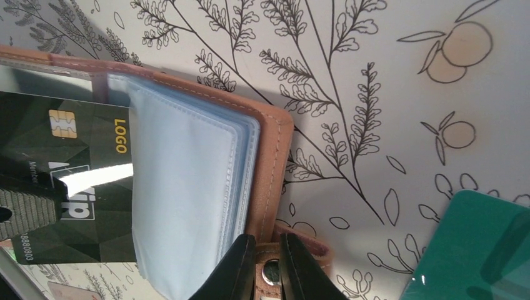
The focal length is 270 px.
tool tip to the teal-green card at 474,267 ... 2.3 inches.
